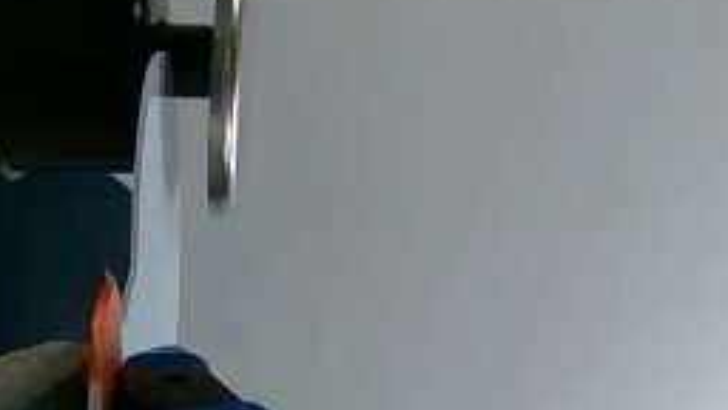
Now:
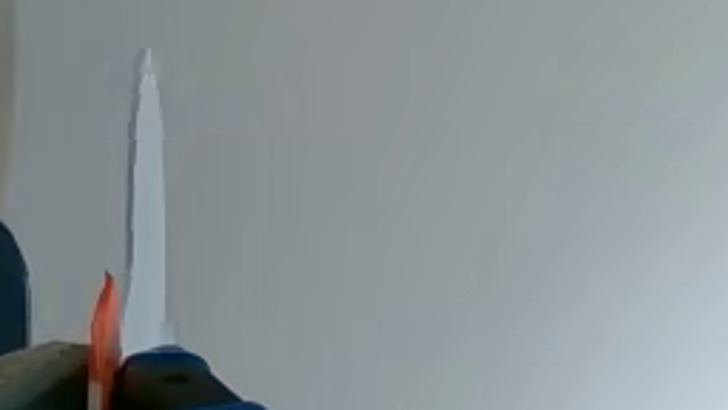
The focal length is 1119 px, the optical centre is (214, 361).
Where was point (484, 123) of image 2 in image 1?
[610, 105]
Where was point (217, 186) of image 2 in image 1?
[338, 165]
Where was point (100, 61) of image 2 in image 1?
hidden
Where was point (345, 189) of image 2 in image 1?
[466, 169]
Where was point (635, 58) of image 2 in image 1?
out of view
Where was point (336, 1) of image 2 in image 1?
out of view
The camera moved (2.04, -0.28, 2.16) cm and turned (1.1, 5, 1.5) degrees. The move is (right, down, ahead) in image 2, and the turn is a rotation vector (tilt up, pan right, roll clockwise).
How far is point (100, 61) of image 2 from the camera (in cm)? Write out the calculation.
In image 1: hidden, so can't triangulate
Depth by eye: about 111.4 cm
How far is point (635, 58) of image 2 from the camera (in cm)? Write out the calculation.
In image 1: out of view, so can't triangulate
Depth by eye: about 113.8 cm
